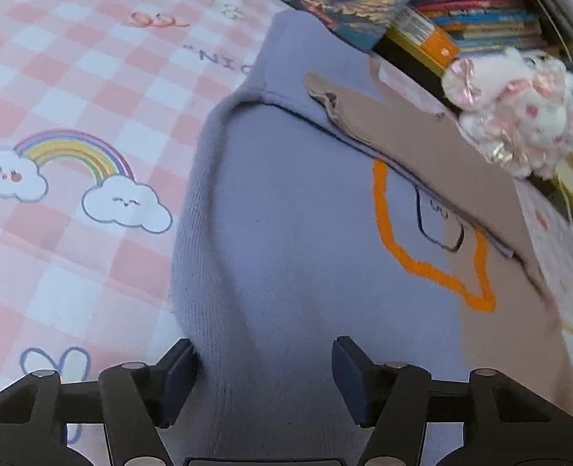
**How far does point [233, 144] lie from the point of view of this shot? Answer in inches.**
Approximately 9.6 in.

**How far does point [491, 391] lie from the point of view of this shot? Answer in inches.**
Approximately 3.2 in.

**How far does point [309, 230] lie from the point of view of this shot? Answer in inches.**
Approximately 9.1 in.

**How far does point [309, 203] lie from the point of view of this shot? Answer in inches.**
Approximately 9.7 in.

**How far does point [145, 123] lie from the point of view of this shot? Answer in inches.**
Approximately 8.8 in.

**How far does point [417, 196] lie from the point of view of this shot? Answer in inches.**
Approximately 12.7 in.

